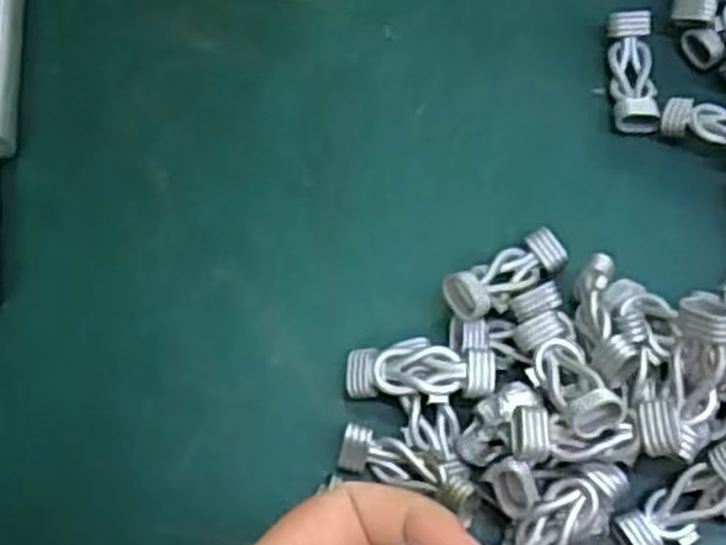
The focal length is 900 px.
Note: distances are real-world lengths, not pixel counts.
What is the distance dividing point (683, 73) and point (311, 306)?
15.7cm

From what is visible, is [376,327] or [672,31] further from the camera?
[672,31]

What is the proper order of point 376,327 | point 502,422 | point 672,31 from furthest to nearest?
point 672,31 > point 376,327 > point 502,422

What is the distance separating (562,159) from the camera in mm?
317

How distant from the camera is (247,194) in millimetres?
315

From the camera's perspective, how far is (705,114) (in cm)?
31.1

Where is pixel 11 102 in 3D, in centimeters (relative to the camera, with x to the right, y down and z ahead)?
(-12.5, -6.0, 32.1)

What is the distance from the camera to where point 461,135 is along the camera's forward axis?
32.1cm

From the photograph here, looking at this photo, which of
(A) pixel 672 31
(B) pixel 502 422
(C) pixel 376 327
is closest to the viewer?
(B) pixel 502 422

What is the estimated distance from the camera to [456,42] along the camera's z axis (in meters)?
0.335

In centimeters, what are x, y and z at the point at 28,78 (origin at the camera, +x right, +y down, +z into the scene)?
(-12.2, -7.1, 33.0)

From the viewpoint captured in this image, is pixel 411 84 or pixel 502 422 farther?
pixel 411 84

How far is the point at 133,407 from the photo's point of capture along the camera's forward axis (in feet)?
0.951

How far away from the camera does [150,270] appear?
306 millimetres

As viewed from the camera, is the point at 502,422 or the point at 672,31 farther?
the point at 672,31

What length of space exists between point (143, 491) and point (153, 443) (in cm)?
1.5

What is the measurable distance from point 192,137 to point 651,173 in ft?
0.530

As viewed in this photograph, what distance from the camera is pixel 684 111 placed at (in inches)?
12.21

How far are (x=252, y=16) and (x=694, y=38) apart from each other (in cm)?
16.2

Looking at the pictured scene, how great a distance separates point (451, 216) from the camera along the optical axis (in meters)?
0.310

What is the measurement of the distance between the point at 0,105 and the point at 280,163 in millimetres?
100

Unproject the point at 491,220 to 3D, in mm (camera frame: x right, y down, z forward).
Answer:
(44, -18, 310)

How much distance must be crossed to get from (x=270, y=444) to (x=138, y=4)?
17.8 centimetres
